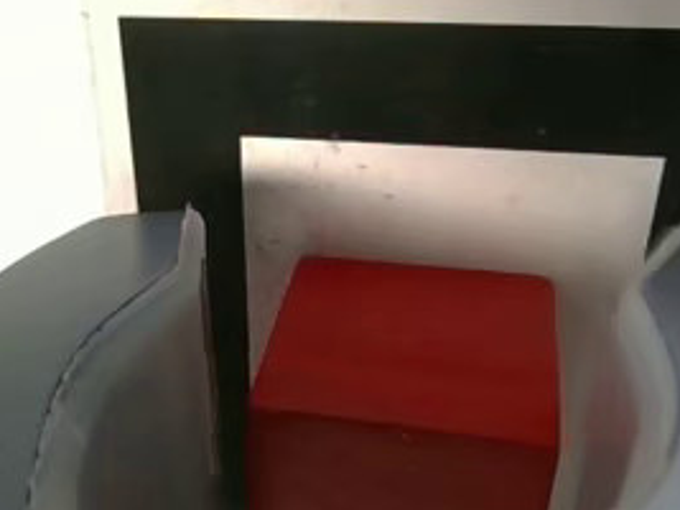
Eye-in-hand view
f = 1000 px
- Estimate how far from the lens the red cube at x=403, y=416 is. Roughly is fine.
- 5 inches
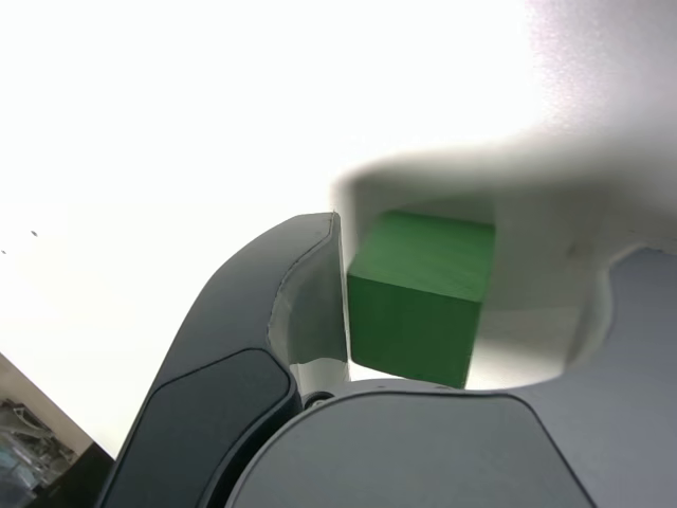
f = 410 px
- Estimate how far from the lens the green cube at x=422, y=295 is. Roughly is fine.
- 4 inches
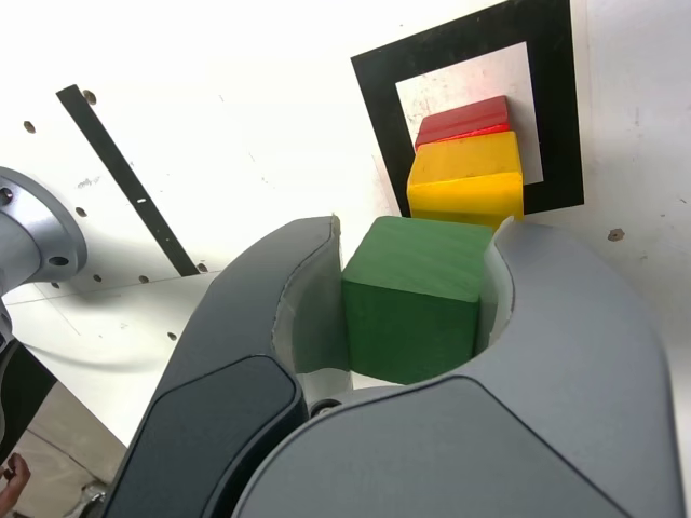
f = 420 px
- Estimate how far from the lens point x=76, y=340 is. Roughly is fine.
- 17 inches
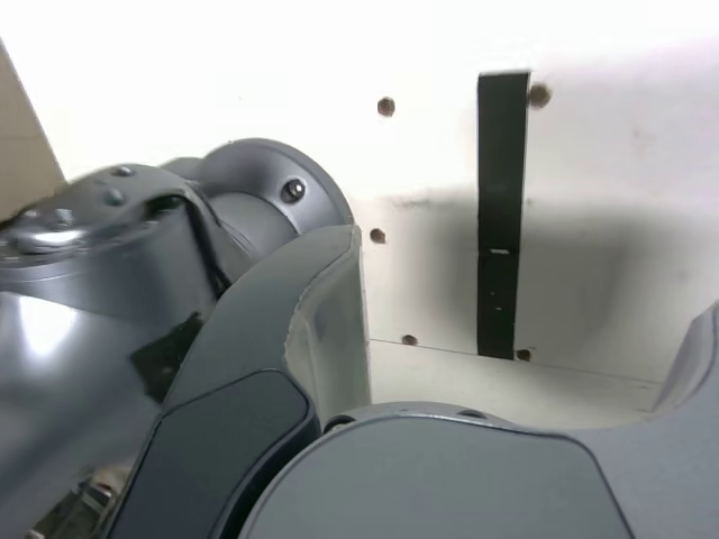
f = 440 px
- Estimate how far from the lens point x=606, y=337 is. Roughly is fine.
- 9 inches
